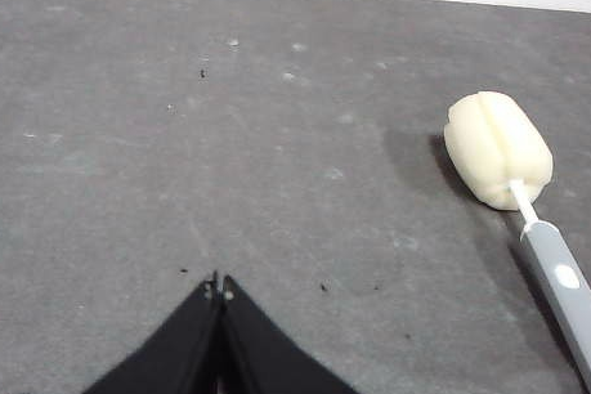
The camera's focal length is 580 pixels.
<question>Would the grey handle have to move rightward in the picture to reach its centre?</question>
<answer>No.</answer>
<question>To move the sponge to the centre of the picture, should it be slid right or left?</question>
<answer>Left.</answer>
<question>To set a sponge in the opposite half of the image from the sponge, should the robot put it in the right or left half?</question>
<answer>Left.</answer>
